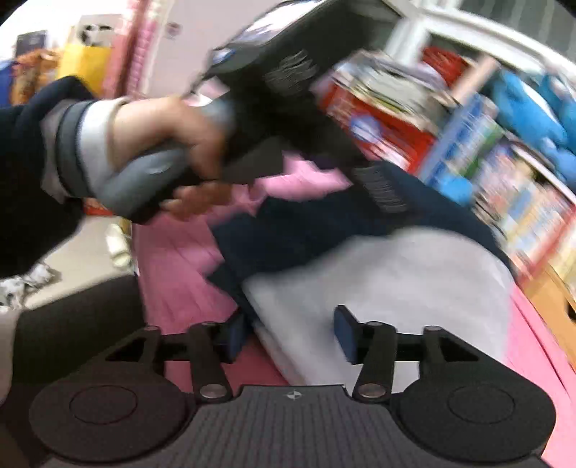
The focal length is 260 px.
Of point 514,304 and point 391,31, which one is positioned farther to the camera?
point 391,31

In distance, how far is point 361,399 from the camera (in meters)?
0.055

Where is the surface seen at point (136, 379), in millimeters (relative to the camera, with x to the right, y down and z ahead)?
(-40, 33, 54)

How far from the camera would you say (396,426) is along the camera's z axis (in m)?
0.044

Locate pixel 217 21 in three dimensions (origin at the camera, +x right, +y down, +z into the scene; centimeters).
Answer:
(-16.5, -49.1, 41.3)

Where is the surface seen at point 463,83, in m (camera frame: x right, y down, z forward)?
(0.371, -0.362, 0.423)

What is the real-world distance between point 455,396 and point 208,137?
0.495ft

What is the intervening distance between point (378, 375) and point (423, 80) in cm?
63.4

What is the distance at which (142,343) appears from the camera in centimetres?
7.7

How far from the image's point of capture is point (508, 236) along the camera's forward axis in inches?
17.53

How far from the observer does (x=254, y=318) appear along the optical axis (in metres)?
0.160

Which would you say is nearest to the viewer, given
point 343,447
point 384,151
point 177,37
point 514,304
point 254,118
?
point 343,447

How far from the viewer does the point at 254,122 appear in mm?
140

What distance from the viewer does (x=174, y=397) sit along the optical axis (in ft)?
0.168

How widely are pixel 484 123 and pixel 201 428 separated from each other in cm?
63.7

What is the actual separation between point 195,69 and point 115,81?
0.389 metres

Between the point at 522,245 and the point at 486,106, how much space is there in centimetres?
30.0

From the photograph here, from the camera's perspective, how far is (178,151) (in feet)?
0.440

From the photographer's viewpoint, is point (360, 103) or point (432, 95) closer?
point (432, 95)

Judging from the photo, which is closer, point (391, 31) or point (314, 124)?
point (314, 124)

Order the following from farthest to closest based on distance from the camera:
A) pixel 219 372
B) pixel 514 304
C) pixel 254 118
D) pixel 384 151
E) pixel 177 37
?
pixel 384 151
pixel 177 37
pixel 514 304
pixel 254 118
pixel 219 372

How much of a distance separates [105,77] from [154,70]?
0.408m

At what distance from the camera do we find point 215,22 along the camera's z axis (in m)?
0.413
